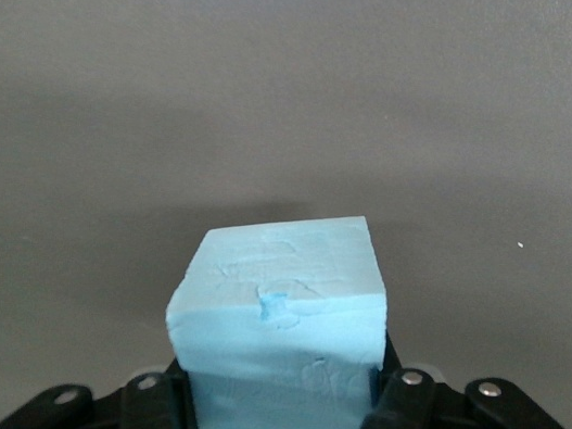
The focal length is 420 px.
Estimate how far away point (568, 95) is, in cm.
19.3
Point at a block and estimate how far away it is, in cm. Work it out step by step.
Pixel: (277, 310)
Edge pixels: (169, 336), (384, 336)
Apparent span = 384 − 169 = 215 px
Real span ≈ 5.9 cm
Distance from the camera = focal length × real span ÷ apparent span = 420 × 5.9 ÷ 215 = 11.5 cm
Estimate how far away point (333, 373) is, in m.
0.118
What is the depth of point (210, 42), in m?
0.187
